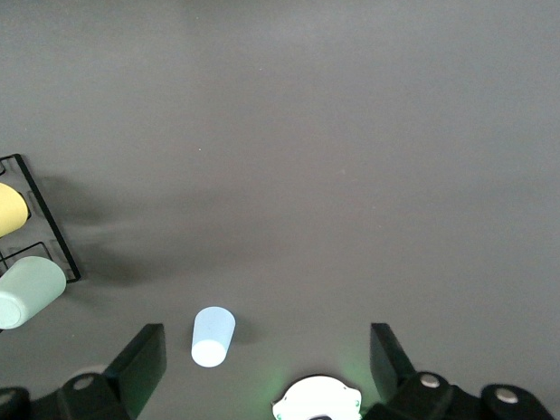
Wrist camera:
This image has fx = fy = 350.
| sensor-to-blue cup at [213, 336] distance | 58 cm |
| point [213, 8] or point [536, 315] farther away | point [536, 315] |
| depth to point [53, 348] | 67 cm |
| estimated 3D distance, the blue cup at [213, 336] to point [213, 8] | 50 cm |
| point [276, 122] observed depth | 54 cm |
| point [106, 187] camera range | 56 cm |
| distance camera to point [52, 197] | 56 cm |
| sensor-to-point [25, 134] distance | 53 cm |
